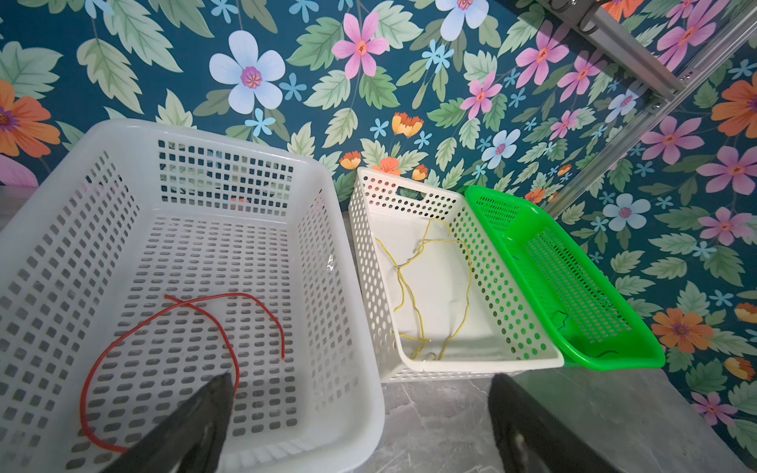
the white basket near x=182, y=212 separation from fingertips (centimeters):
38.8
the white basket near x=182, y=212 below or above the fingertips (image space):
above
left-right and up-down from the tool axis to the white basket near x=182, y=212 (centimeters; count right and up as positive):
-25.8, -5.0
